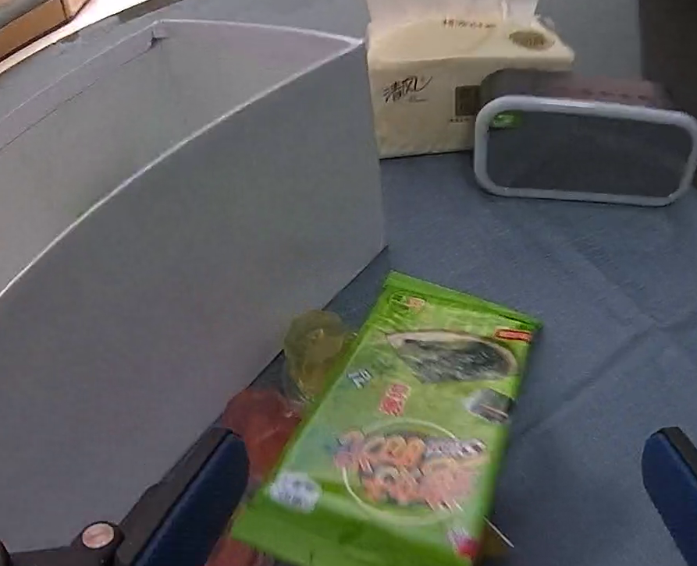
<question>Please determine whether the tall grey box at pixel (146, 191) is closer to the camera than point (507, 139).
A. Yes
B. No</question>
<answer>A</answer>
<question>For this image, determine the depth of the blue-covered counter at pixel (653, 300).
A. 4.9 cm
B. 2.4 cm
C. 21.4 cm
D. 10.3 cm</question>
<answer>C</answer>
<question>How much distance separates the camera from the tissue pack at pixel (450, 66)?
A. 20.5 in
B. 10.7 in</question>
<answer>B</answer>
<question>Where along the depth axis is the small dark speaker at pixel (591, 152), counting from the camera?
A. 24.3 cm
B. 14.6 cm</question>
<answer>A</answer>
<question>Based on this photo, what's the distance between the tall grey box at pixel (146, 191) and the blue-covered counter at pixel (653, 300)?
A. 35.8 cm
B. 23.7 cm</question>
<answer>B</answer>
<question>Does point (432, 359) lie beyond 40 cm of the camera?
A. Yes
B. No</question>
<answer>B</answer>
